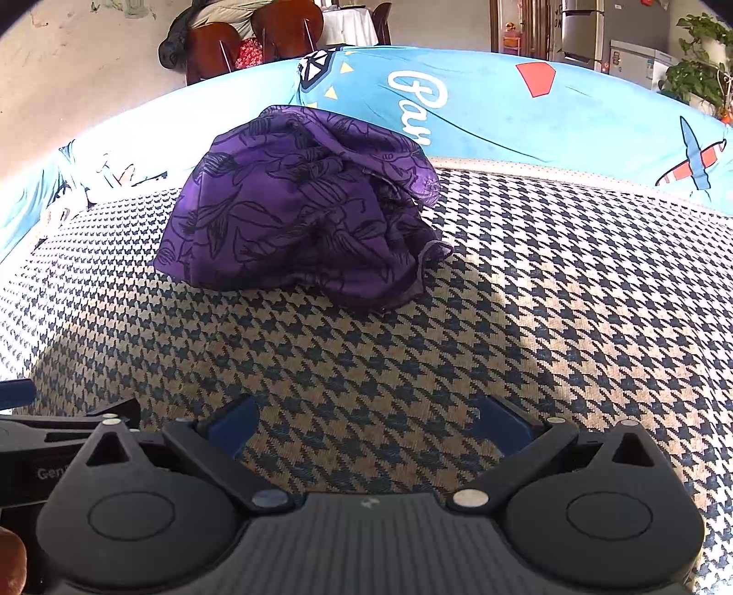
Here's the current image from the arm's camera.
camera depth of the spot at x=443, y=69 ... 37.3 centimetres
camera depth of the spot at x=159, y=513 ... 4.5 centimetres
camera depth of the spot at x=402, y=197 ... 32.6 centimetres
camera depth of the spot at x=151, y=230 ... 42.1 centimetres
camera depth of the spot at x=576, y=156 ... 38.7 centimetres
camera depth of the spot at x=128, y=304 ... 32.1 centimetres
